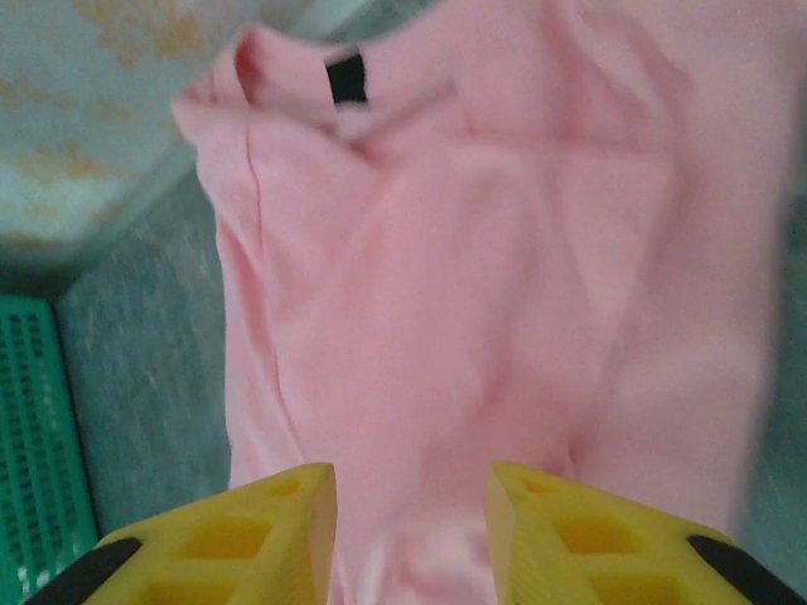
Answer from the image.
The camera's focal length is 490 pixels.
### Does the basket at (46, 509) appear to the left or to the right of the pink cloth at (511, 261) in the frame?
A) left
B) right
A

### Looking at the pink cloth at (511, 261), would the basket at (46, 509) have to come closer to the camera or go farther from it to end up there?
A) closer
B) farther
A

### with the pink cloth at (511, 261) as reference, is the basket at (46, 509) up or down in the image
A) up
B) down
B

